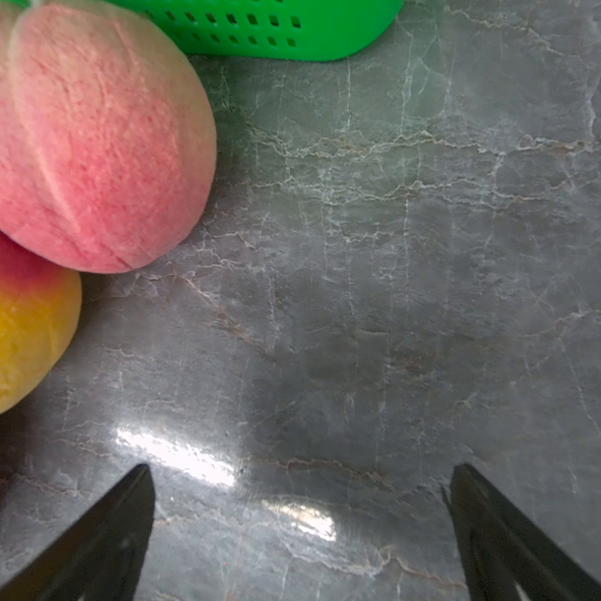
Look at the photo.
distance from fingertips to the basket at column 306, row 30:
14 cm.
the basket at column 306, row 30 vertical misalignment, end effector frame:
Up 11 cm.
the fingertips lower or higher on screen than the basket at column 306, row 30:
Lower.
